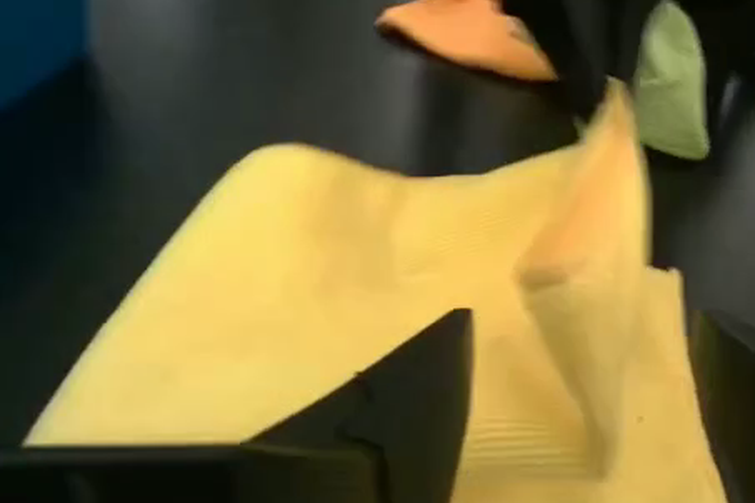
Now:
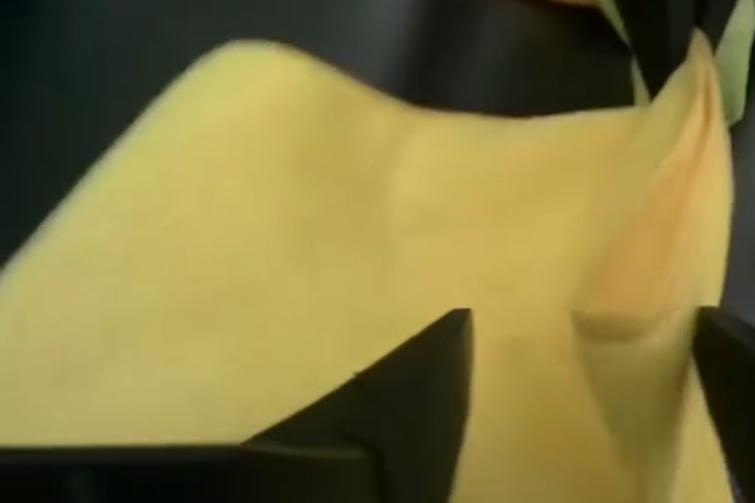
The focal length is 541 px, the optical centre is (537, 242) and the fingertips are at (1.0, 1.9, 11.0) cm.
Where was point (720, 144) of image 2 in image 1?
[631, 150]
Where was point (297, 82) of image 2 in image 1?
[312, 170]
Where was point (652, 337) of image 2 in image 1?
[577, 278]
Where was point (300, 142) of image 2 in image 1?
[321, 211]
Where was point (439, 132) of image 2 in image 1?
[426, 191]
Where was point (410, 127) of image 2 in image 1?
[403, 190]
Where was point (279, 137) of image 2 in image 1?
[304, 209]
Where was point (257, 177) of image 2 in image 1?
[288, 239]
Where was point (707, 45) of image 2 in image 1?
[620, 87]
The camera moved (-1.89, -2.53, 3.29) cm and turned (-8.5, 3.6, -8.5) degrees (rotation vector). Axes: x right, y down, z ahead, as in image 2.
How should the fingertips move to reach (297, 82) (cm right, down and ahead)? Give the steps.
Same point in image 1: (312, 170)
Lens distortion: small
Corrected for the turn = (312, 170) rotated by (8.5, -3.6, 8.5) degrees = (282, 45)
Shift in y = 45 - 82 = -37 px
Pixels from centre = 45 - 242 = -197 px
Depth = (focal length · move down - pixels from centre · move ahead) / shift = (541 · (-2.53) - (-197) · 3.29) / (-37) = (-1368.73 - (-648.13)) / (-37) = -720.6 / (-37) = 19.5 cm
Right of the camera = (x - centre x) · depth / focal length = (297 - 537) · 19.5 / 541 = -8.7 cm
Down from the camera = (y - centre y) · depth / focal length = (82 - 242) · 19.5 / 541 = -5.8 cm
Offset = (right, down, depth) - fingertips = (-8.7, -5.8, 19.5) - (1.0, 1.9, 11.0) = (-9.7, -7.7, 8.5) cm
Between the fingers? no
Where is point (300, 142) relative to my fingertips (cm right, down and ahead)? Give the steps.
Same point in image 1: (321, 211)
Lens distortion: small
Corrected for the turn = (321, 211) rotated by (8.5, -3.6, 8.5) degrees = (288, 91)
Shift in y = 91 - 142 = -51 px
Pixels from centre = 91 - 242 = -151 px
Depth = (focal length · move down - pixels from centre · move ahead) / shift = (541 · (-2.53) - (-151) · 3.29) / (-51) = (-1368.73 - (-496.79)) / (-51) = -871.94 / (-51) = 17.1 cm
Right of the camera = (x - centre x) · depth / focal length = (300 - 537) · 17.1 / 541 = -7.5 cm
Down from the camera = (y - centre y) · depth / focal length = (142 - 242) · 17.1 / 541 = -3.2 cm
Offset = (right, down, depth) - fingertips = (-7.5, -3.2, 17.1) - (1.0, 1.9, 11.0) = (-8.5, -5.1, 6.1) cm
Between the fingers? no
